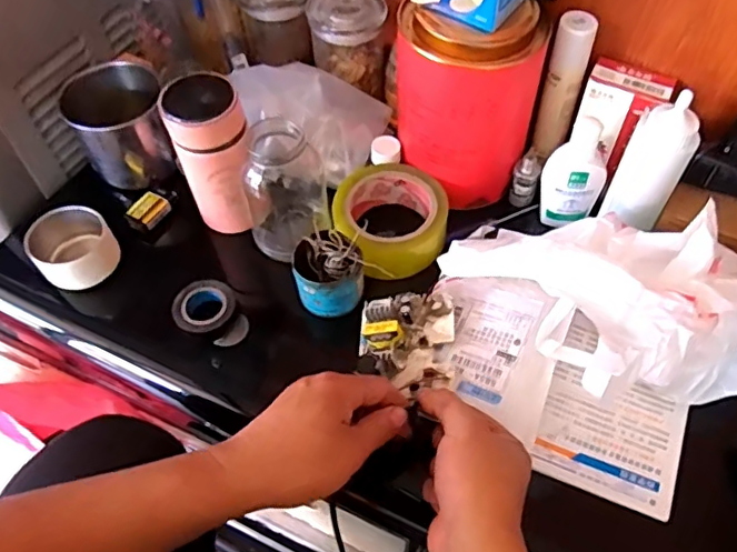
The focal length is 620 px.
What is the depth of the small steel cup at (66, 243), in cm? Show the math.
Edges: (23, 248), (120, 248)
Actual size ≈ 8.7 cm
Size in pixels = 120 − 23 = 97 px
Depth = focal length × actual size / size in pixels = 620 × 8.7 / 97 = 55.6 cm
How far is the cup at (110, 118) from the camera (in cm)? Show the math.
Edges: (95, 65), (150, 188)
Actual size ≈ 13.4 cm
Size in pixels = √((150 − 95)² + (188 − 65)²) = 135 px
Depth = focal length × actual size / size in pixels = 620 × 13.4 / 135 = 61.5 cm
